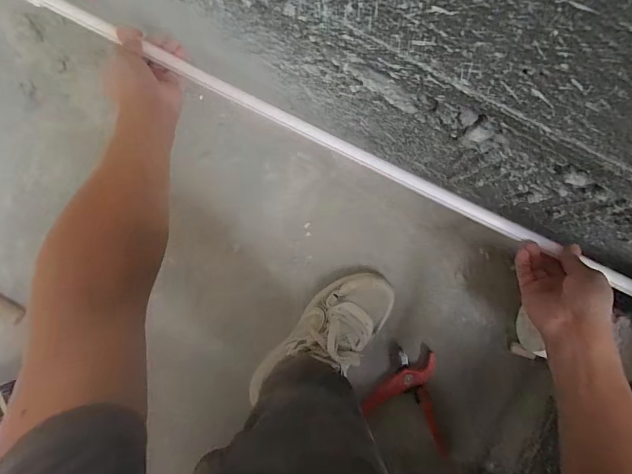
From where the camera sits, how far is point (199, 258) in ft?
2.137

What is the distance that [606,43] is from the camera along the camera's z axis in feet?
0.643

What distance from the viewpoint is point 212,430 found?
0.598m

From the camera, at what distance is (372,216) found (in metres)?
0.664

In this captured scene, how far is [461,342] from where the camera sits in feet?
2.154

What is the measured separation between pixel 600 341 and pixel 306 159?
0.493 meters

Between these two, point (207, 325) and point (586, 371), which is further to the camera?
point (207, 325)

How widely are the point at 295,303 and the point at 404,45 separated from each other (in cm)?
47.8

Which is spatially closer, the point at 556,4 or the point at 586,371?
the point at 556,4

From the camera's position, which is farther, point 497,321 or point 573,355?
point 497,321

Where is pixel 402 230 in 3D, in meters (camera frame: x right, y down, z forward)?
(0.158, -0.013, 0.659)

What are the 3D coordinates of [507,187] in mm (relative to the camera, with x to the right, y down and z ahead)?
(248, -65, 462)

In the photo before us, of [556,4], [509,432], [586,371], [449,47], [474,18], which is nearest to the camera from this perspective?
[556,4]

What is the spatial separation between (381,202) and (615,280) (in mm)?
357

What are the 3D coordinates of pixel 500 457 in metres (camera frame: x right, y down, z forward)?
(0.317, 0.378, 0.627)

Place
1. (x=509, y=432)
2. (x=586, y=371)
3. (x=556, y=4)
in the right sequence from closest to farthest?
(x=556, y=4)
(x=586, y=371)
(x=509, y=432)

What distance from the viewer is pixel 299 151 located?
2.175 ft

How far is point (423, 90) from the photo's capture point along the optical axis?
33.8cm

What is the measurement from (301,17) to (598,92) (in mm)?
242

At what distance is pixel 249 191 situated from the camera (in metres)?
0.667

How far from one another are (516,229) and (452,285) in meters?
0.217

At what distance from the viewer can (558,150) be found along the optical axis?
31.8 cm

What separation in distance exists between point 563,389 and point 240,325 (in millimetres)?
476
